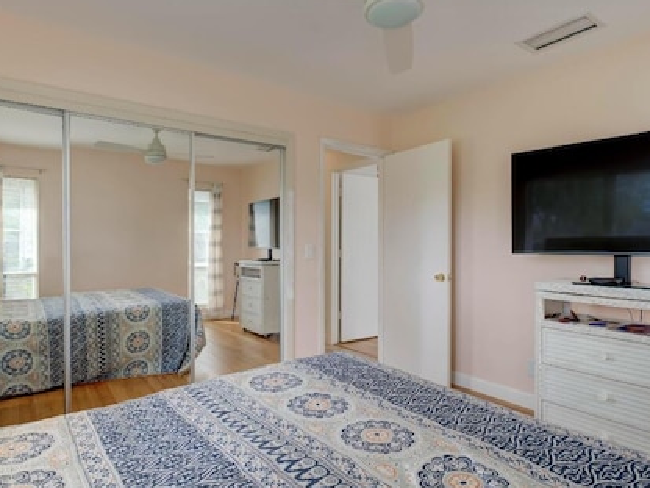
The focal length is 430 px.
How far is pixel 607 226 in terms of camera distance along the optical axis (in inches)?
93.5

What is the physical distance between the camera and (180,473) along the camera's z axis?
1.09 meters

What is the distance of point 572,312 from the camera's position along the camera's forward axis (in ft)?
8.49

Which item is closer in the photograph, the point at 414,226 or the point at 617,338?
the point at 617,338

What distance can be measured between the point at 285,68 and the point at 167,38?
74cm

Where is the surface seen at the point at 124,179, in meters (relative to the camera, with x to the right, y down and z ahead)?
(-1.23, -0.40, 2.59)

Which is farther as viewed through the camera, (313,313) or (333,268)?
(333,268)

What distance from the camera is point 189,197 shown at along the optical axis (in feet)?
9.25

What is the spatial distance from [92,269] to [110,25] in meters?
1.34

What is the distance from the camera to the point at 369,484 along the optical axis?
1050mm

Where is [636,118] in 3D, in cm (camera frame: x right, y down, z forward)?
(173, -70, 243)

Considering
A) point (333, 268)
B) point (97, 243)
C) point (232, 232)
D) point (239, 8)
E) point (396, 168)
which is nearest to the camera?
point (239, 8)

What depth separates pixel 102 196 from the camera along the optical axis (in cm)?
251

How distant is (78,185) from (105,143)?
291 mm

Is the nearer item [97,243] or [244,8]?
[244,8]

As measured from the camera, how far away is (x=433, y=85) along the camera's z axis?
3.10 meters

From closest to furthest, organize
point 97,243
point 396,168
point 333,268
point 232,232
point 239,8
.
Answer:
point 239,8 → point 97,243 → point 232,232 → point 396,168 → point 333,268

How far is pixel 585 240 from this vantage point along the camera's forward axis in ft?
8.03

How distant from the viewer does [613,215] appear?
7.71ft

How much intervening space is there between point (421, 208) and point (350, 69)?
120 cm

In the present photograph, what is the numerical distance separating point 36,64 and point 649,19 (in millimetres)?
3140

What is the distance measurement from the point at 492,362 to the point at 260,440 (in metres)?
2.35

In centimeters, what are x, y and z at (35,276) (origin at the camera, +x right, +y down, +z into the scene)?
(-158, 17, 229)
